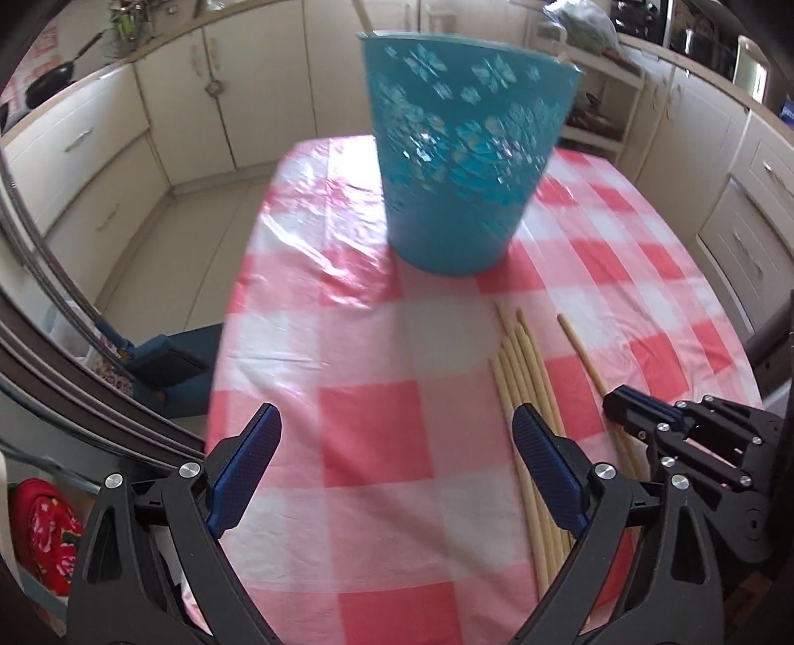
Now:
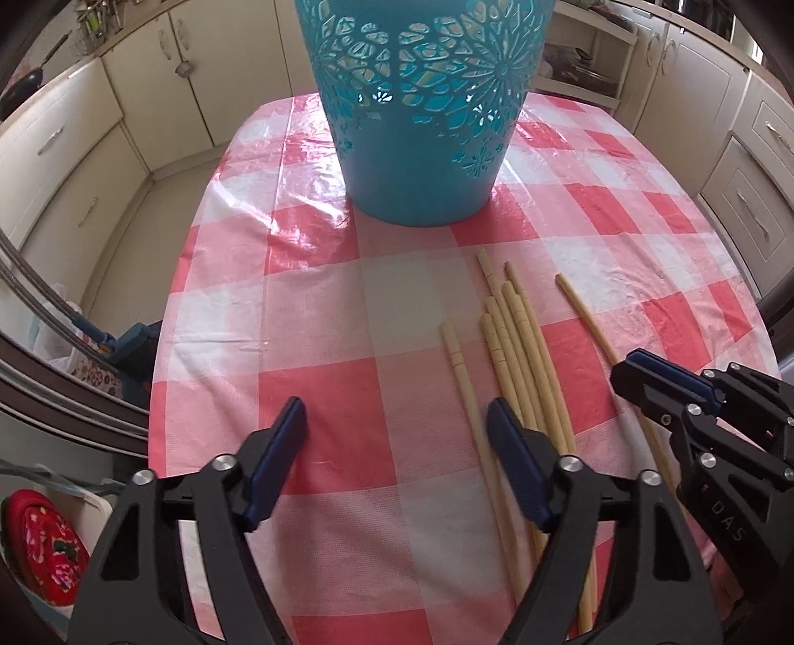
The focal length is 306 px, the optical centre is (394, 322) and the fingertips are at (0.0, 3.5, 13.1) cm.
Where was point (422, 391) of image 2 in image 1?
[454, 407]
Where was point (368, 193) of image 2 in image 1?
[411, 246]
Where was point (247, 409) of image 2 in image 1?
[310, 417]
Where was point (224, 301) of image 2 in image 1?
[283, 325]
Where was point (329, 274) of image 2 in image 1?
[377, 311]
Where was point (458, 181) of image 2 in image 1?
[485, 242]
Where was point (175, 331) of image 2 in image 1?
[236, 348]
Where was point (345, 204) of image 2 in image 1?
[387, 250]
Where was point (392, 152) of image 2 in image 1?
[437, 217]
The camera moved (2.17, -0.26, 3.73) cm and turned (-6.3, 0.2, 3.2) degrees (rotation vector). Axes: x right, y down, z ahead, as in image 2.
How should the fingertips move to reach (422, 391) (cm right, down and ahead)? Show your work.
Same point in image 1: (454, 407)
Lens distortion: too large to triangulate
Estimated depth ≈ 12.6 cm
Right of the camera = (x − centre x) × depth ÷ focal length = (422 − 394) × 12.6 ÷ 306 = 1.2 cm
Down from the camera = (y − centre y) × depth ÷ focal length = (391 − 322) × 12.6 ÷ 306 = 2.8 cm
Offset = (right, down, depth) − fingertips = (1.2, 2.8, 12.6) − (0.0, 3.5, 13.1) = (1.2, -0.7, -0.5) cm
If I closed now, would that point be between the fingertips? yes
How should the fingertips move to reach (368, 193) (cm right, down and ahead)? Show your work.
Same point in image 1: (411, 246)
Lens distortion: small
With the camera's turn undone = (411, 246) rotated by (6.3, -0.2, -3.2) degrees = (405, 208)
Disparity in x = 405 − 368 = 37 px
Pixels from centre = 405 − 394 = 11 px
Depth = (focal length × move right − pixels from centre × move ahead) ÷ disparity = (306 × 2.17 − 11 × 3.73) ÷ 37 = (664.02 − 41.03) ÷ 37 = 622.99 ÷ 37 = 16.8 cm
Right of the camera ≈ -1.6 cm
Down from the camera ≈ -7.5 cm
Offset = (right, down, depth) − fingertips = (-1.6, -7.5, 16.8) − (0.0, 3.5, 13.1) = (-1.6, -11.0, 3.7) cm
If I closed now, would that point be between the fingertips? no
